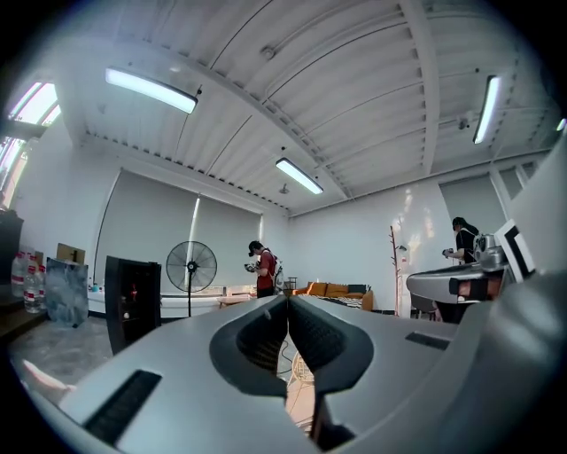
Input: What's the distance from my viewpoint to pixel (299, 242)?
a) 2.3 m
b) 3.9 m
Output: b) 3.9 m
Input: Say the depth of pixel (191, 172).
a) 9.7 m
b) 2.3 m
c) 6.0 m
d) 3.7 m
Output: b) 2.3 m
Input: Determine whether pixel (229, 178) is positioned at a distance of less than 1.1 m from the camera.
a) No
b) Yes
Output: a) No
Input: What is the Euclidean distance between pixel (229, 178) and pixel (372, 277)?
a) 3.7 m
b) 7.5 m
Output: a) 3.7 m
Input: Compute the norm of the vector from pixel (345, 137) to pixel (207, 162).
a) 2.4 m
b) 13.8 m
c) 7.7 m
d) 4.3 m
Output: a) 2.4 m
